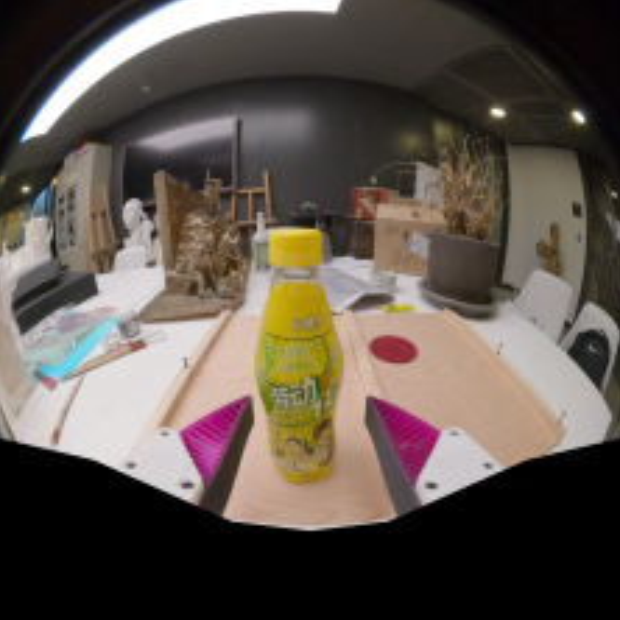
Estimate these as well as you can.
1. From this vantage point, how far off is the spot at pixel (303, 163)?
2.2 metres.
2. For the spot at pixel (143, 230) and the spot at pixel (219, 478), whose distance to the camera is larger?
The spot at pixel (143, 230).
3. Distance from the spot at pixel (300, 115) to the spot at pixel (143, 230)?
2.1 metres.
